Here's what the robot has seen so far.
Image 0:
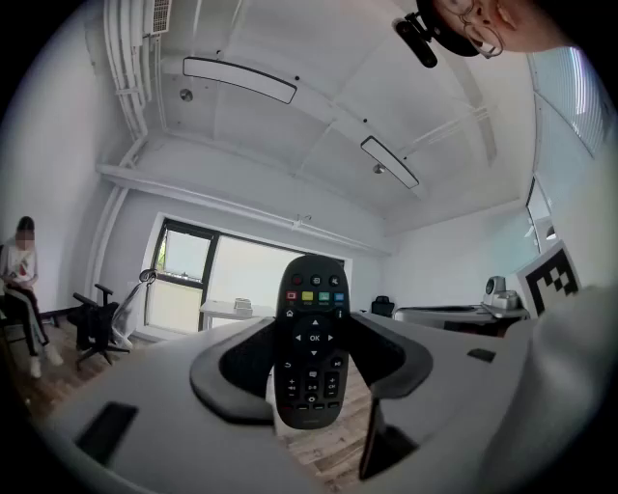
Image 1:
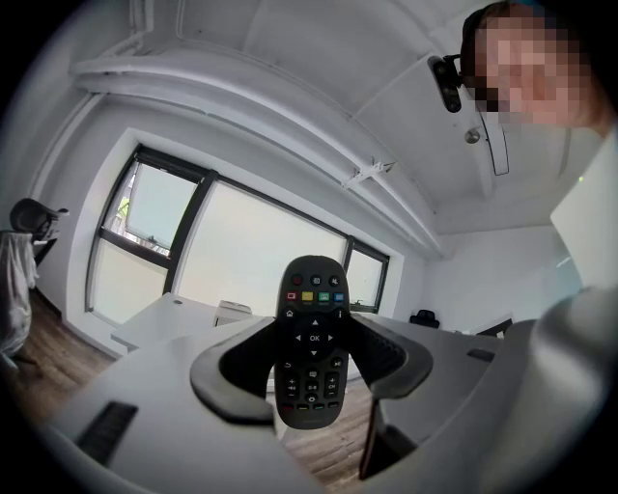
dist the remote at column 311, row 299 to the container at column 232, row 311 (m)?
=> about 0.81 meters
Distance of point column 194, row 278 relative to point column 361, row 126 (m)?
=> about 2.50 meters
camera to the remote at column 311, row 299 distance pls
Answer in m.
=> about 0.09 meters
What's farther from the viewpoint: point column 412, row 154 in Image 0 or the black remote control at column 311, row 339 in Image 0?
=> point column 412, row 154 in Image 0
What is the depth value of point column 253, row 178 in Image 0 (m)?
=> about 2.14 meters
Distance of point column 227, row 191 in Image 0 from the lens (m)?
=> about 1.90 meters
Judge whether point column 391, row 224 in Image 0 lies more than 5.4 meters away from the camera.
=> no
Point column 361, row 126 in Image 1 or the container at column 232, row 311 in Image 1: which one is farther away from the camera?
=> point column 361, row 126 in Image 1
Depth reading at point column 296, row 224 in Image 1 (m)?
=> about 1.55 meters
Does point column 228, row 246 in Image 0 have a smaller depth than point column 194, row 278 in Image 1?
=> no
